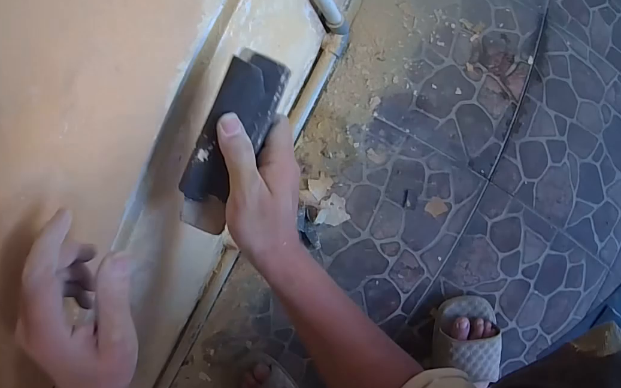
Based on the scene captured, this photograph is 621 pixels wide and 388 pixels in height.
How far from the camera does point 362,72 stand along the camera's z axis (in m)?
0.544

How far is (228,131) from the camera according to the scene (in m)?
0.258

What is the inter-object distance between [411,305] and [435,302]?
4.0cm

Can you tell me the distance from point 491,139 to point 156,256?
48.7 centimetres

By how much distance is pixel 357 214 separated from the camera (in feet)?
1.819

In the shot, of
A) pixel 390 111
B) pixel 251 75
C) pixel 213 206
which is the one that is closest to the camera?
pixel 251 75

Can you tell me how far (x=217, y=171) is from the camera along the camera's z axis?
281 mm

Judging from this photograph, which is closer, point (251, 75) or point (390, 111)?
point (251, 75)

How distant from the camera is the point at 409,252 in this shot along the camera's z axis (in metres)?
0.538

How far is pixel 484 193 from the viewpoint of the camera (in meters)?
0.511

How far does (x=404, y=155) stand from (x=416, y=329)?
0.877 feet

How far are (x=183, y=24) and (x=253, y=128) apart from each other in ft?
0.321

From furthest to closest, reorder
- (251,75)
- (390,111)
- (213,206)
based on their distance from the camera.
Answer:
(390,111) → (213,206) → (251,75)

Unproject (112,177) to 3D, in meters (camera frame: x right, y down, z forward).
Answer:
(-0.155, -0.013, 0.260)

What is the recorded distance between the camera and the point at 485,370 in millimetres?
462

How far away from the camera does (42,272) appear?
0.153 m

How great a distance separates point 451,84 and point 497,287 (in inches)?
12.28

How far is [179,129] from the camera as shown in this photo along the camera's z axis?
0.314 metres

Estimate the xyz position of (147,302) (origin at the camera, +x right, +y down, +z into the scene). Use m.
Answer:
(-0.201, 0.140, 0.418)

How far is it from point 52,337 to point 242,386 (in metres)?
0.492

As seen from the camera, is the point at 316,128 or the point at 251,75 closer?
the point at 251,75

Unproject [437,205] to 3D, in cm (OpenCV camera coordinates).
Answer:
(19.2, 1.7, 52.6)
